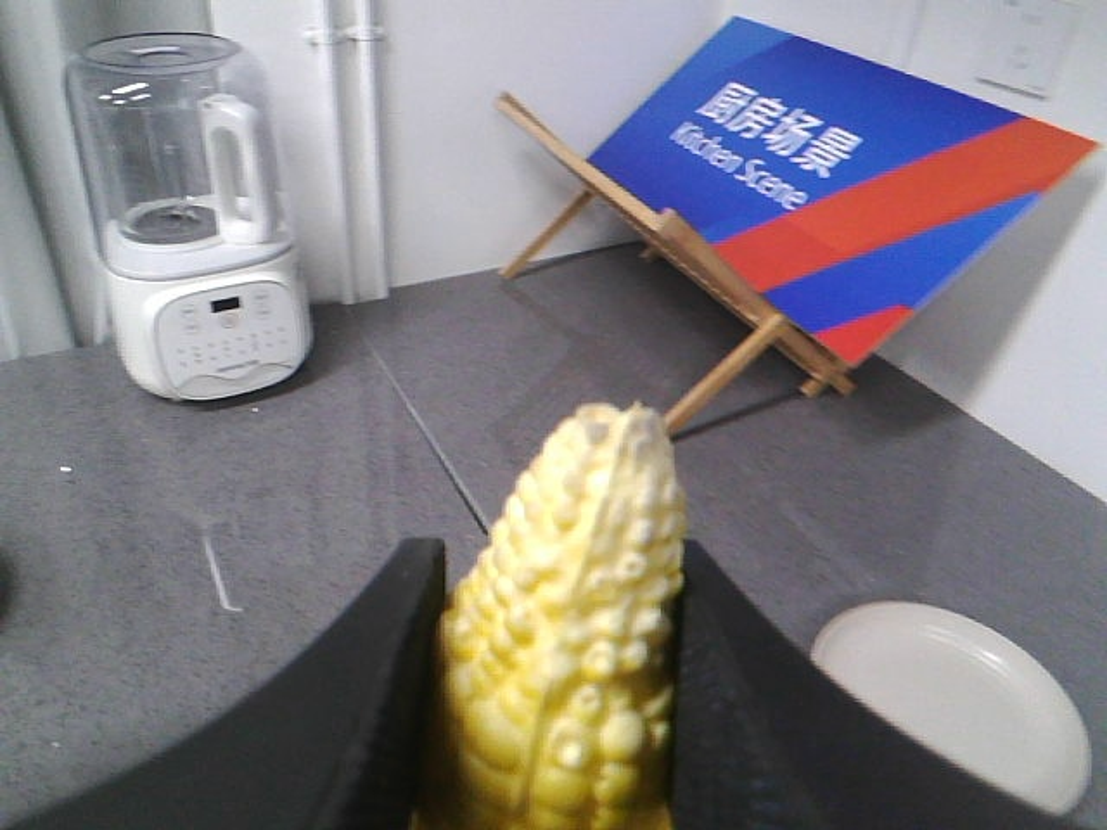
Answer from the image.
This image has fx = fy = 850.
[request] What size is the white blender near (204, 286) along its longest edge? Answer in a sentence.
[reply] The real-world length of the white blender near (204, 286) comes to approximately 375 mm.
